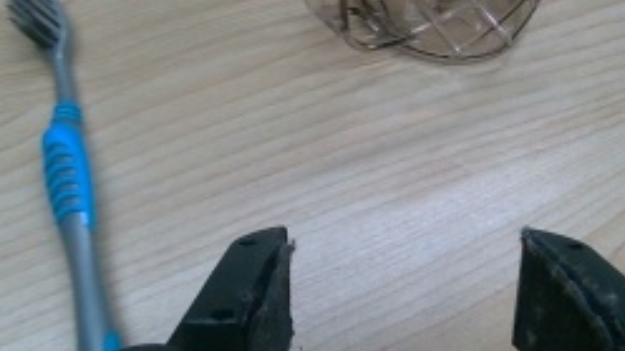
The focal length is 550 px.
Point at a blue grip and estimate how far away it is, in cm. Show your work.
Location: (69, 180)
Endpoints: (46, 167), (86, 162)
Size in the image = √((86 − 46)² + (167 − 162)²) = 40 px
Actual size ≈ 1.1 cm
Depth = focal length × actual size / size in the image = 550 × 1.1 / 40 = 15.1 cm
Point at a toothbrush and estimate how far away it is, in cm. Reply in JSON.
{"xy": [39, 18], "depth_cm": 17.5}
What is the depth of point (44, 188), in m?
0.16
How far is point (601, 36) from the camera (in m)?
0.22
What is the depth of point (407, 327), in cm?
15.0
